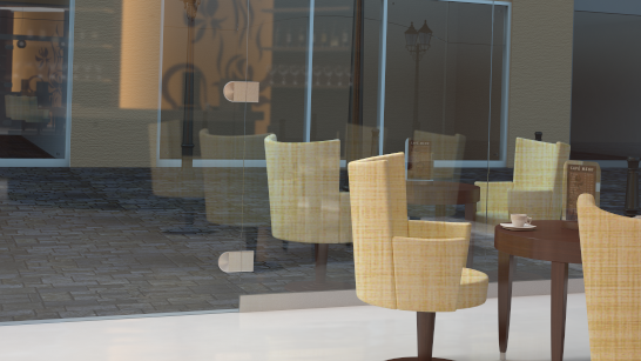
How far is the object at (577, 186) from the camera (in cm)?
508.1
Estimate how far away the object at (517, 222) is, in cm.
503.3
